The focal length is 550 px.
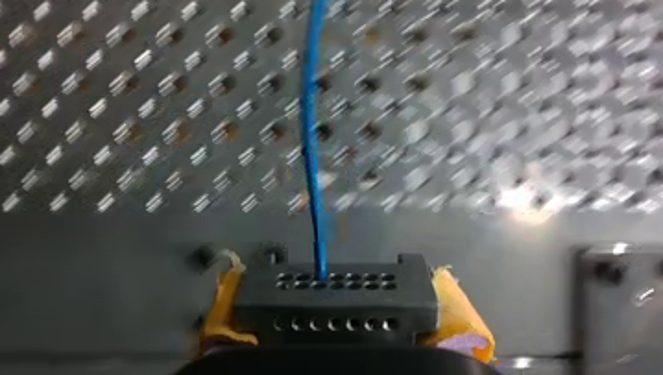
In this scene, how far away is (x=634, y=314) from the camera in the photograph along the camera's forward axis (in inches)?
9.12

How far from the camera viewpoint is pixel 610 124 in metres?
0.23

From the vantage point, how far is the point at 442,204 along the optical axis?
0.23 m

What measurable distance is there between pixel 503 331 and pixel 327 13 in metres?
0.15

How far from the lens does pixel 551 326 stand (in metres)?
0.24

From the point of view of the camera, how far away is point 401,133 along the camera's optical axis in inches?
9.14

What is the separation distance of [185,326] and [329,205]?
0.263ft

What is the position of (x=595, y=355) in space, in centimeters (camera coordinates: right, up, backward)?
(11.1, -7.1, -23.3)

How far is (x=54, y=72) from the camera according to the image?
0.23 meters

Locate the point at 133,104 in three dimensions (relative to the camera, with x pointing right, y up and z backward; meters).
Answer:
(-0.081, 0.034, -0.230)

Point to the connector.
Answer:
[337, 290]

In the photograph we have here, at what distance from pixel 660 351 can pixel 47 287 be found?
26.0cm

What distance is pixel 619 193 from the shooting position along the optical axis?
234 mm

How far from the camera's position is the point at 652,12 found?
9.12 inches

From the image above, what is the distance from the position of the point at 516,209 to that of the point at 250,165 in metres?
0.11

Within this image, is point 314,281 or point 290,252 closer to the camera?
point 314,281
